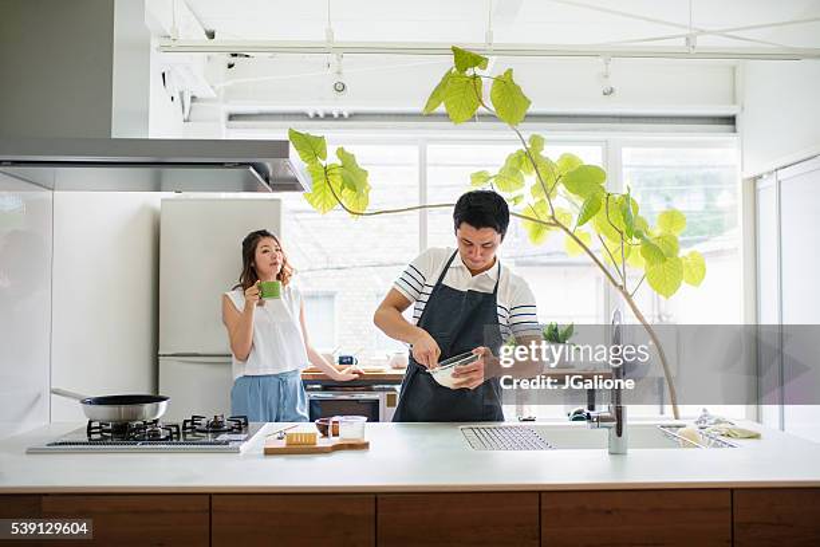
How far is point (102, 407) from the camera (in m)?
2.28
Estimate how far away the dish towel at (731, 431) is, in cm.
237.9
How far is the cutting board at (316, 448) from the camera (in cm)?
210.7
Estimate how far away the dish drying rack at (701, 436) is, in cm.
237.7
